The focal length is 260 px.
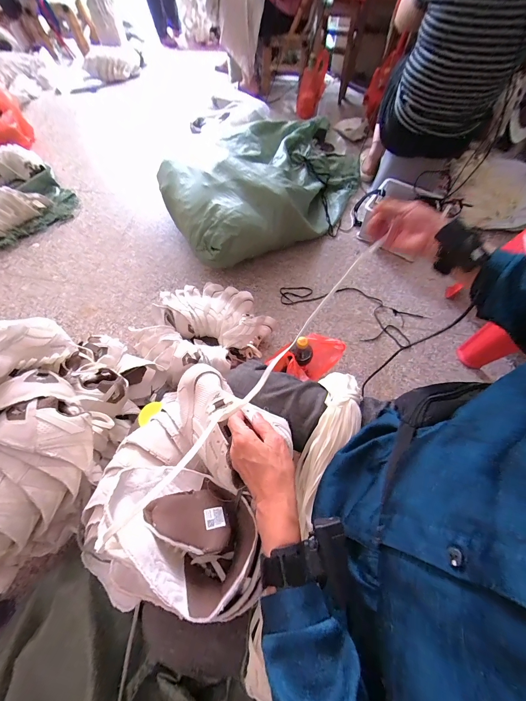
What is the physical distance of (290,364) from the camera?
2.385ft

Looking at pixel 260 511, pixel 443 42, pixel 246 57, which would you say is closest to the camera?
pixel 260 511

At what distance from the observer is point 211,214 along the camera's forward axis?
92.8 centimetres

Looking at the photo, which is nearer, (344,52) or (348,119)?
(348,119)

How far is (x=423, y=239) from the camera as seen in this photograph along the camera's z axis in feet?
1.36

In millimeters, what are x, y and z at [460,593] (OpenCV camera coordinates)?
(134, 165, 178)

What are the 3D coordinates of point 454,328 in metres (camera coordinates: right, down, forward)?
(0.728, -0.083, 0.997)

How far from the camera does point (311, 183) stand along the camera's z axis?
1.26 metres

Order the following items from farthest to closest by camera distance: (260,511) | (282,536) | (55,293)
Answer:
(55,293) → (260,511) → (282,536)

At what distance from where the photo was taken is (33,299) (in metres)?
1.09

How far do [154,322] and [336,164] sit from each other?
4.106ft

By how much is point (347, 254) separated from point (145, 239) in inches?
36.85

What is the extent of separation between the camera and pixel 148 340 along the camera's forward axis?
0.82m

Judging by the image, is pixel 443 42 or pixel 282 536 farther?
pixel 443 42

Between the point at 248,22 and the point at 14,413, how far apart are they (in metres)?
2.46

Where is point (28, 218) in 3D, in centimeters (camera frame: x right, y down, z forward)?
(-110.4, -62.1, 123.2)

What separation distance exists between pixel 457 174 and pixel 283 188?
931 millimetres

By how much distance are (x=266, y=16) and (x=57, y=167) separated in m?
1.56

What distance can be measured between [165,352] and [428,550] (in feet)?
2.51

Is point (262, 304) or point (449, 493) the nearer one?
point (449, 493)

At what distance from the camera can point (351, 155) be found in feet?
4.88

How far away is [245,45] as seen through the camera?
165.5 centimetres

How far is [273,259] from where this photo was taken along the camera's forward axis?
1.10 meters
